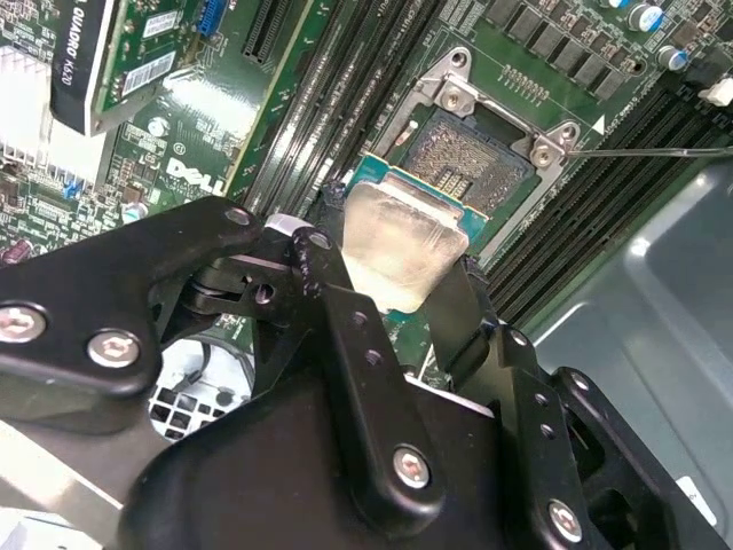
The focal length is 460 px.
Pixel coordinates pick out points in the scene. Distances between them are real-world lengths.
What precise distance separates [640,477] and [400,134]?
0.144m

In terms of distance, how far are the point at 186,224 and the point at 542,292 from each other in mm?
192

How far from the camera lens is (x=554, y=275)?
0.228m

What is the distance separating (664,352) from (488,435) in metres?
0.134

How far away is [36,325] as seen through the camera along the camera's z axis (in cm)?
5.7

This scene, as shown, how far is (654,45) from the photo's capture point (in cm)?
16.7

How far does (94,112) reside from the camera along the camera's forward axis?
11.9 cm

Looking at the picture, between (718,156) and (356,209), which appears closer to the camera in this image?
(356,209)

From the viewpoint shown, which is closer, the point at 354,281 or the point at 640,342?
the point at 354,281

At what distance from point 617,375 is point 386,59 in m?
0.162

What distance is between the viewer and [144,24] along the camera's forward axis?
114mm

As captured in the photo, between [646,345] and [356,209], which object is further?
[646,345]

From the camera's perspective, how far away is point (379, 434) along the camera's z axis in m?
0.064

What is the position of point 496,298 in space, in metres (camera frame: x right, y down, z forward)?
(0.069, 0.013, 0.237)

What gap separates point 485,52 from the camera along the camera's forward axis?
0.556 ft

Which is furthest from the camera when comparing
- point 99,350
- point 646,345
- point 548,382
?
point 646,345

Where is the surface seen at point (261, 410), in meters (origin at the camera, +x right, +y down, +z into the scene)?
(-0.015, 0.020, 0.067)

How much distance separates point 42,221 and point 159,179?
6.6cm

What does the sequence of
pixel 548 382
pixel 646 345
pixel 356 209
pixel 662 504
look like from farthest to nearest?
pixel 646 345 → pixel 356 209 → pixel 548 382 → pixel 662 504

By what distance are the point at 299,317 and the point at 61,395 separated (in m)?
0.049

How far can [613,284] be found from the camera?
0.217 meters

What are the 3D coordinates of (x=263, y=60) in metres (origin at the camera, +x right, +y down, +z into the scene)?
(-0.037, -0.078, 0.166)

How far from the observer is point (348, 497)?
0.200ft
